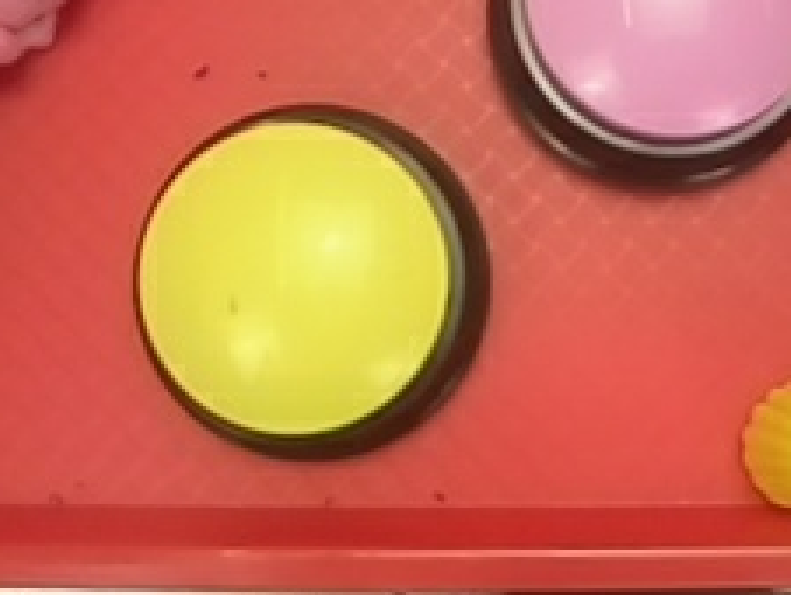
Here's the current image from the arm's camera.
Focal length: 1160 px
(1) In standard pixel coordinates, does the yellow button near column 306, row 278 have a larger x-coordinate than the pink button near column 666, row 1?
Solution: no
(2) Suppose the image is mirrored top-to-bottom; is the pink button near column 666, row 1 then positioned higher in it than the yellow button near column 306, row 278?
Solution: no
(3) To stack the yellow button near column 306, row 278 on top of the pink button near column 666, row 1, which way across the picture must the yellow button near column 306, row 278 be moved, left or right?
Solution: right
